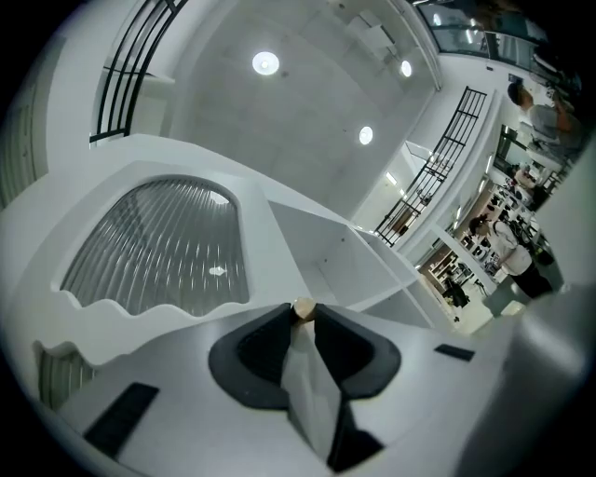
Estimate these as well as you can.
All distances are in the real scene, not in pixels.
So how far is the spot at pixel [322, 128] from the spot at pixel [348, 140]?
108.0 cm

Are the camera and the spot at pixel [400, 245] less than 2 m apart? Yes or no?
no

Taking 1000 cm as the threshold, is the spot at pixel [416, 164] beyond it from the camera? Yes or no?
no

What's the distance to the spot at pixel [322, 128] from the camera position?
391.0 cm

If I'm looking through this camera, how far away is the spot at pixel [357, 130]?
411.1 cm

